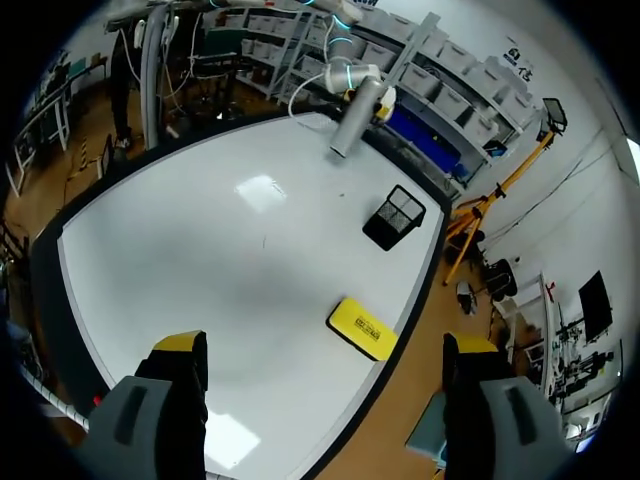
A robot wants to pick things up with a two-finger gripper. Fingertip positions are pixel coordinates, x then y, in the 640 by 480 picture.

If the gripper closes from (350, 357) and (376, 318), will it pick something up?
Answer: Yes

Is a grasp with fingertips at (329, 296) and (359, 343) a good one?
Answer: No

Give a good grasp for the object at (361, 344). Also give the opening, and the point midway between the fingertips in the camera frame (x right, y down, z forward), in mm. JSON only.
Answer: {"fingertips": [[325, 339], [361, 303]], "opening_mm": 87, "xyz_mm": [29, 113, 301]}

